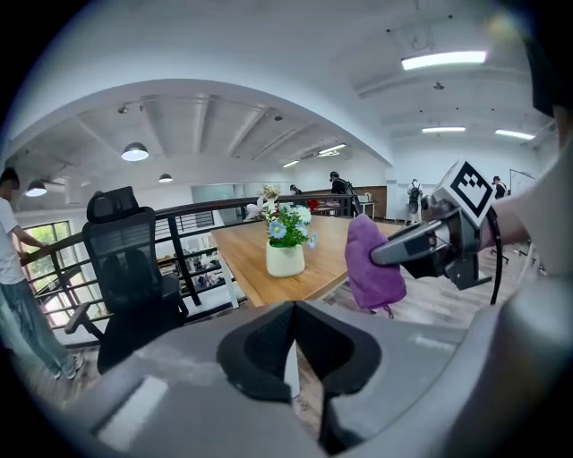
1. Distance between the cloth seen at (x=374, y=263) and the point at (x=376, y=290) please
No need to be exact.
4 cm
2. Give the depth of the point at (x=204, y=298) relative to the camera. No need to be exact.
113 cm
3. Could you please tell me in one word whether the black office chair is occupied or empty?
Empty
4. I'm trying to figure out how much farther back the point at (x=288, y=283) is than the point at (x=350, y=251). Any idea? No need to be exact.
10 cm
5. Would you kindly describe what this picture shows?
A gripper holds a purple cloth beside a wooden table with a small pot of flowers, in a bright indoor space with an office chair, railings and several people in the background.
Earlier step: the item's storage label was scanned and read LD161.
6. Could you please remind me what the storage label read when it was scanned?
The storage label read LD161.
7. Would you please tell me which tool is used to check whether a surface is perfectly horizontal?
A spirit level
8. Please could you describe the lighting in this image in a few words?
Bright indoor lighting
